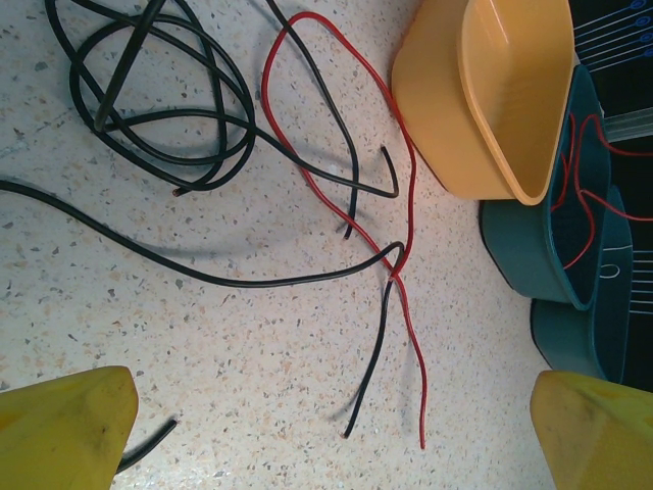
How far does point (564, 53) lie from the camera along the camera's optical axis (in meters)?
0.39

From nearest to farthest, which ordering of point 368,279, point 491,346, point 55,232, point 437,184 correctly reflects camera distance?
point 55,232
point 368,279
point 437,184
point 491,346

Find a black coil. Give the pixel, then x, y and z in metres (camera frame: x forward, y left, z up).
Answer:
(154, 113), at (0.169, 0.073, 0.056)

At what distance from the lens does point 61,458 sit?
0.231ft

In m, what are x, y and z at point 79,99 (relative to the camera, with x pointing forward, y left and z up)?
(0.149, 0.094, 0.055)

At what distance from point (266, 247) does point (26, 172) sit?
106mm

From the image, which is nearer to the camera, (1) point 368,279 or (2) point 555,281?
(1) point 368,279

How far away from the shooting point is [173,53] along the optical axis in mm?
177

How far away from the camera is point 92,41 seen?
0.15 metres

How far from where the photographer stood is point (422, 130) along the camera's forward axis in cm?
27.9

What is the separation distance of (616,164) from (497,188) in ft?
2.22

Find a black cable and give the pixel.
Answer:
(204, 277)

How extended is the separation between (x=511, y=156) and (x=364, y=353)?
0.23 meters

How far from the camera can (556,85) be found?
37.8cm

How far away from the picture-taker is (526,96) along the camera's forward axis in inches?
15.49

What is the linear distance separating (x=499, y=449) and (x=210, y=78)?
0.42 metres

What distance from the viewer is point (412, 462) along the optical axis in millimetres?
292

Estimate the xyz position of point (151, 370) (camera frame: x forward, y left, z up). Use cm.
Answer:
(16.6, 7.4, -5.3)

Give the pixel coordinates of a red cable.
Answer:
(411,212)

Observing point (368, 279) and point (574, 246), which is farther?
point (574, 246)
